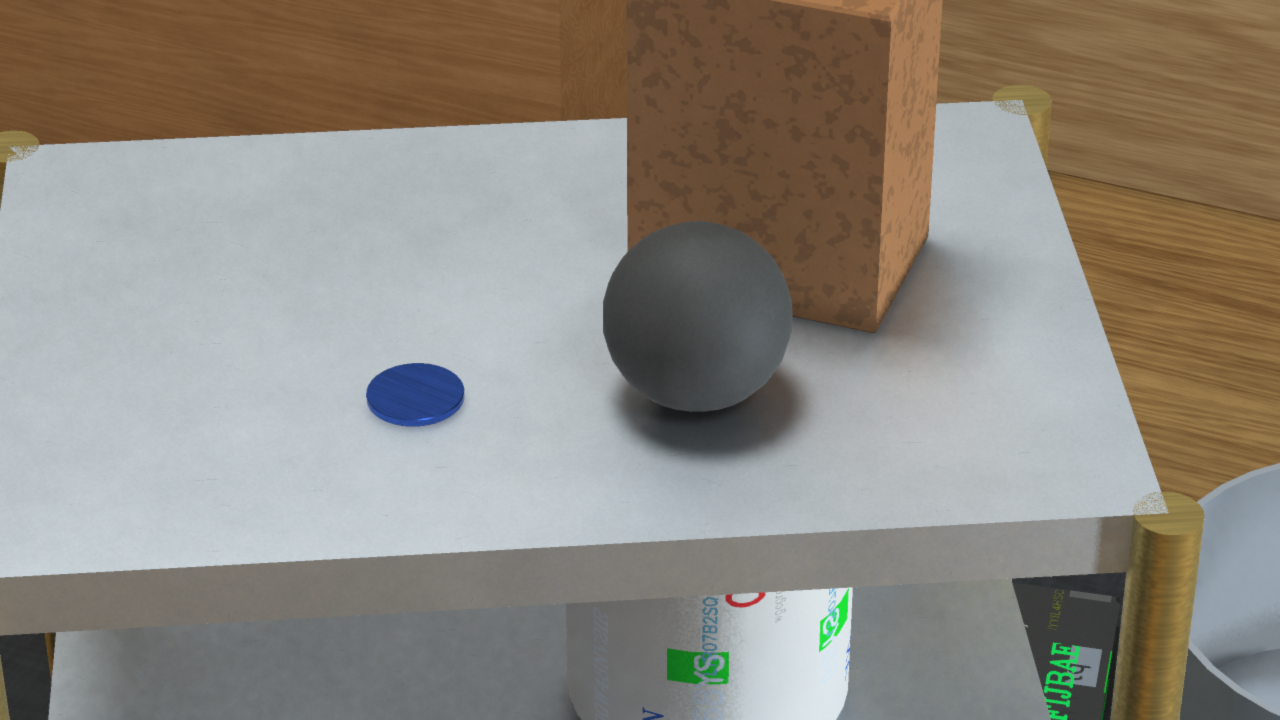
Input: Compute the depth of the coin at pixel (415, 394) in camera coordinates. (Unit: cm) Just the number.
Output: 75
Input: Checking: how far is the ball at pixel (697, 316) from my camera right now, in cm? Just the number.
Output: 72
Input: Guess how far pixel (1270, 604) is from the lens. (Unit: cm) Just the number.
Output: 130
